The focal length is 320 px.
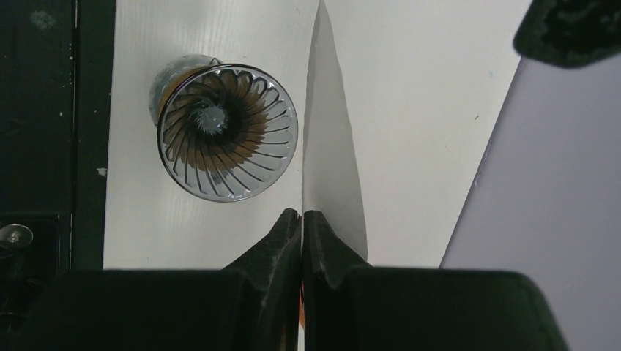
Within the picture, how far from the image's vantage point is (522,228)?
24.84 inches

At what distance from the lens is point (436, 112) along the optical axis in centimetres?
57.7

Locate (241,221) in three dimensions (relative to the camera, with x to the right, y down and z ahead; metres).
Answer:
(-0.098, 0.069, 0.464)

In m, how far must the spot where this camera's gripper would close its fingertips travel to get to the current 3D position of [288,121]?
0.134

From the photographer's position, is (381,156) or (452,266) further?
(452,266)

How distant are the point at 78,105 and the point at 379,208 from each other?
482 mm

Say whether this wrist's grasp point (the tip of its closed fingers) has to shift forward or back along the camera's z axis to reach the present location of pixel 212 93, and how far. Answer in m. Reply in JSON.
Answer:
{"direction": "forward", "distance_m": 0.123}

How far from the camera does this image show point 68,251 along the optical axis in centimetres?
36.8

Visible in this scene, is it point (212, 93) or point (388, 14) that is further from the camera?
point (388, 14)

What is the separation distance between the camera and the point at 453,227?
29.26 inches

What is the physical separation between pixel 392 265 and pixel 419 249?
3.02 inches

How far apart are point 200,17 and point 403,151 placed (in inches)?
15.44

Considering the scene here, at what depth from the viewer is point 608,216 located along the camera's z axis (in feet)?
1.714

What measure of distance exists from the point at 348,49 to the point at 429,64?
0.168m

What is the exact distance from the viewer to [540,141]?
61.2 cm

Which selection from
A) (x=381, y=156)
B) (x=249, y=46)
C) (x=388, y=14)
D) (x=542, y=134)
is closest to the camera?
(x=249, y=46)

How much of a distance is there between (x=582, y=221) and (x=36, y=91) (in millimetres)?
803

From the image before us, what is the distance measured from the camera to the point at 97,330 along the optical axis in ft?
0.096

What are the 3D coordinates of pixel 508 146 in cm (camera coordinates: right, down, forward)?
(42.3, -5.8, 66.2)

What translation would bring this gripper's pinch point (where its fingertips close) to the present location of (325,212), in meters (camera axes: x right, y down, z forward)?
(0.009, -0.003, -0.022)

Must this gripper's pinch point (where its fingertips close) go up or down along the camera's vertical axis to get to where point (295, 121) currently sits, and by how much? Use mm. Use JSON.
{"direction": "up", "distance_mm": 63}

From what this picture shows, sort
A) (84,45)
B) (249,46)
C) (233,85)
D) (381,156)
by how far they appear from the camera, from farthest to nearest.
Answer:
(381,156) > (249,46) > (84,45) > (233,85)

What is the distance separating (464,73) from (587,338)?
19.87 inches

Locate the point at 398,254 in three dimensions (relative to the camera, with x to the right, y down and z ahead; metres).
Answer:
(0.193, 0.172, 0.677)

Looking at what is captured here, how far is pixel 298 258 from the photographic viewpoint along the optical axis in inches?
3.36

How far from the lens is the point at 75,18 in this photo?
0.299 m

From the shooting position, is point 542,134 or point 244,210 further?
point 542,134
